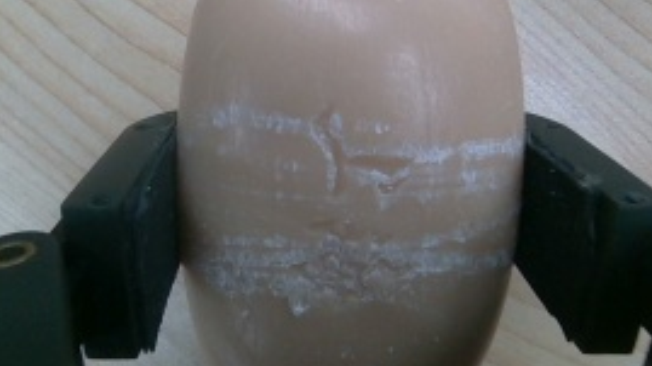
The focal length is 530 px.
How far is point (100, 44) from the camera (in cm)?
14.2
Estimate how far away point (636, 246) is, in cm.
7.0
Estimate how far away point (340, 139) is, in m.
0.075
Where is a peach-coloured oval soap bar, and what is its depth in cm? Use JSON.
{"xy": [350, 124], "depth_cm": 7.5}
